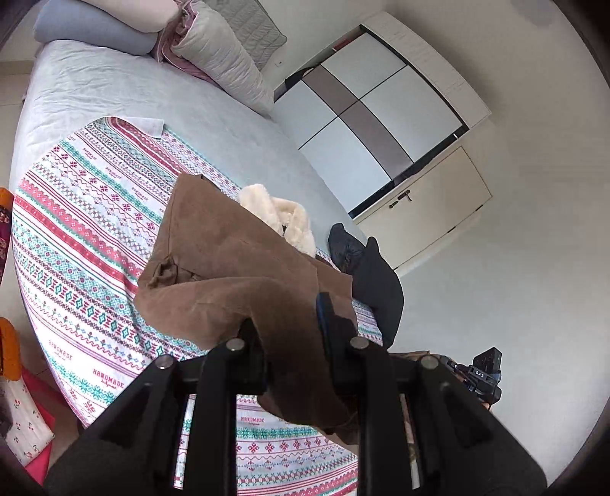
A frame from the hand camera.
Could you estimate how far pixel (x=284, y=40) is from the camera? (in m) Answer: roughly 1.57m
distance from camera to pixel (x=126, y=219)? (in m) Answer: roughly 0.31m
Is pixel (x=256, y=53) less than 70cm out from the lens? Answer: no
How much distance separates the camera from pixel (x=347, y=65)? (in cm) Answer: roughly 204cm
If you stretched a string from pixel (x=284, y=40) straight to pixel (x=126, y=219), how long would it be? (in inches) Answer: roughly 87in
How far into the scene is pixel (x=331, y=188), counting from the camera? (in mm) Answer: roughly 2432mm
